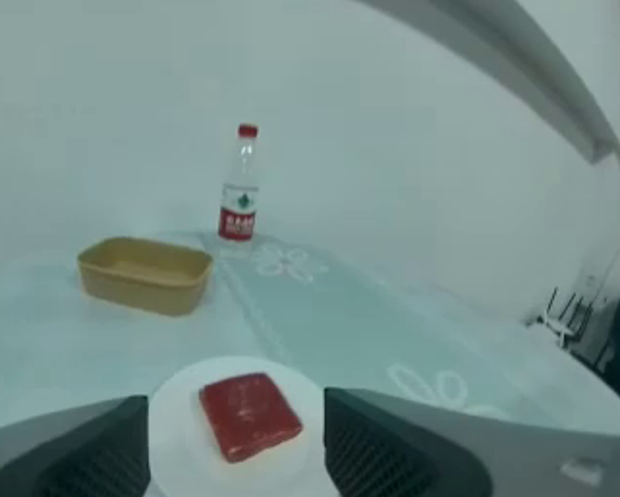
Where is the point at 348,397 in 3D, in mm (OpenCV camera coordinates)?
(14, 46, 87)

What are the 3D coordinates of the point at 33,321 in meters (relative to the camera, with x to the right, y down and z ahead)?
(-0.296, 0.082, 0.220)

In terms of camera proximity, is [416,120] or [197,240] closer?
[197,240]

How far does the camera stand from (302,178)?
27.71 inches

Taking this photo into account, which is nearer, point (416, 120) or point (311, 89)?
point (311, 89)

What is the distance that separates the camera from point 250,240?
531 millimetres

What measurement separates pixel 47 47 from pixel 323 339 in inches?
28.70

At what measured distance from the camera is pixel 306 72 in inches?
24.42

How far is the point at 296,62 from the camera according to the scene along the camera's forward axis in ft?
1.98

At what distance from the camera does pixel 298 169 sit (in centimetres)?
69.1

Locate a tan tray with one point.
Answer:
(143, 275)

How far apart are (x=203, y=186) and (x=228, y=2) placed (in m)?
0.40

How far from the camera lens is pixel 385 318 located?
17.62 inches

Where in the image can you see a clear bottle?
[238,184]

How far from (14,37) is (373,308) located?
2.811 feet

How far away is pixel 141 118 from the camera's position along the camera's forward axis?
49.9 cm

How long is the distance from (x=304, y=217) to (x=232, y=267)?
303 millimetres

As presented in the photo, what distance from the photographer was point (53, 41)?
35.8cm

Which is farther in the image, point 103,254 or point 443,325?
point 443,325
